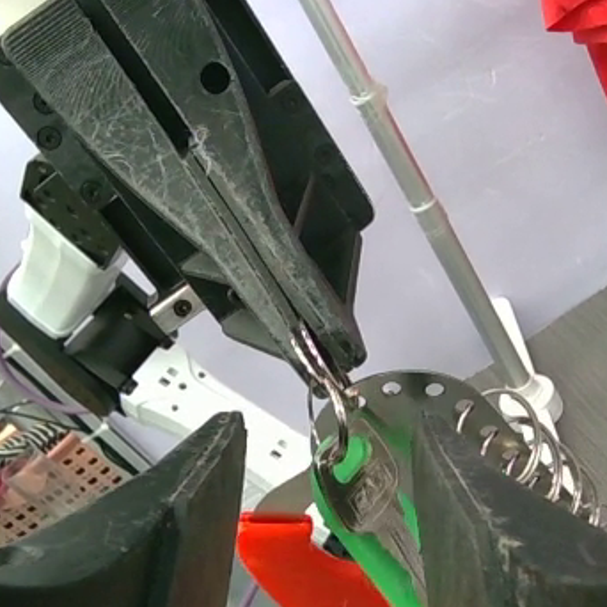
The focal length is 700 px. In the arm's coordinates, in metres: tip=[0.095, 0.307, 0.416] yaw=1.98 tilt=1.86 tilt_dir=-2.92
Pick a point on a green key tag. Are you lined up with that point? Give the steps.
Green key tag: at (375, 559)
Going straight down, the gripper lands at: (326, 428)
Offset right in the picture ≈ -0.002 m
Offset up in the picture ≈ -0.021 m
Picture right, in the arm's axes = (cos(yaw), sin(yaw)) = (cos(1.98), sin(1.98)) = (-0.398, 0.917)
Picture up, in the arm's axes = (-sin(yaw), cos(yaw)) = (-0.917, -0.398)
Move = offset right * picture right + offset up * picture up = -0.002 * (-0.398, 0.917) + (-0.021) * (-0.917, -0.398) = (0.020, 0.007) m
New position = tip + move = (0.095, 0.307) + (0.020, 0.007) = (0.115, 0.314) m
Length of the move = sqrt(0.020^2 + 0.007^2) = 0.021 m
Lined up (within 0.02 m)? 0.021 >= 0.02, so no
